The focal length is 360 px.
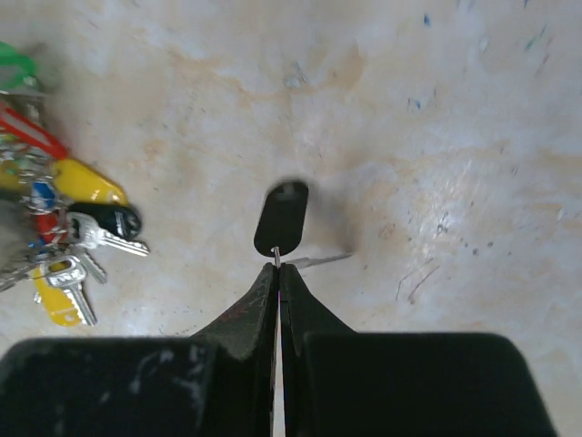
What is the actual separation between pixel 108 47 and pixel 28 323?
20.6 centimetres

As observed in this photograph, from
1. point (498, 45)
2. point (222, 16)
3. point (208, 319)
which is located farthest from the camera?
point (208, 319)

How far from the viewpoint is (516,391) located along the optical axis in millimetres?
31

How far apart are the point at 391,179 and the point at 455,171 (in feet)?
0.096

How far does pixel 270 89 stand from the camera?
0.175 m

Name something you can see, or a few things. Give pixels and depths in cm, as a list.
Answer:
- black-tagged key (281,218): 17.6 cm

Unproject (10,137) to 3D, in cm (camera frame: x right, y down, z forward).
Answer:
(-14.9, -4.5, 18.7)

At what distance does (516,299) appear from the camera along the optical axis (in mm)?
177

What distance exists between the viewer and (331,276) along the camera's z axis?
19.6 centimetres

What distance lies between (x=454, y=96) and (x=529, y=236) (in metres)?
0.075

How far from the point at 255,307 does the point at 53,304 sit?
0.206 meters

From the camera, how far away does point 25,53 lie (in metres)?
0.198

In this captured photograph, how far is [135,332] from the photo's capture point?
0.239 metres

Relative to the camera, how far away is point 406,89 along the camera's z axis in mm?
162

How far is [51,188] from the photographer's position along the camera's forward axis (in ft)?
0.702

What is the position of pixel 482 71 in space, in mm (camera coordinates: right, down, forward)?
(83, -65, 153)

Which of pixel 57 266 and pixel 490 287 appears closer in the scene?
pixel 490 287

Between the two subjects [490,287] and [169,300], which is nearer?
[490,287]
